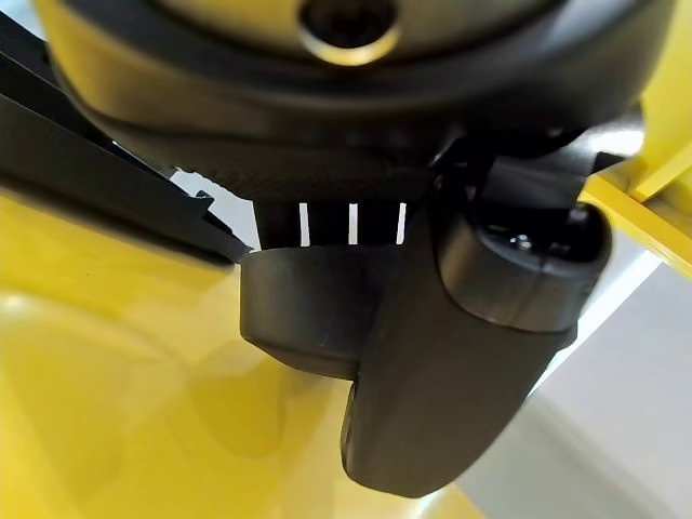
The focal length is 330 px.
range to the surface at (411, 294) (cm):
6.5
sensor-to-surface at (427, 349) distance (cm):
6.4
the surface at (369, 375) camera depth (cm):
7.7
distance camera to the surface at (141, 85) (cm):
4.4
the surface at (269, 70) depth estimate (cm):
4.3
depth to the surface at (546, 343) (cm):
5.8
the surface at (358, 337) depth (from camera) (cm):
8.5
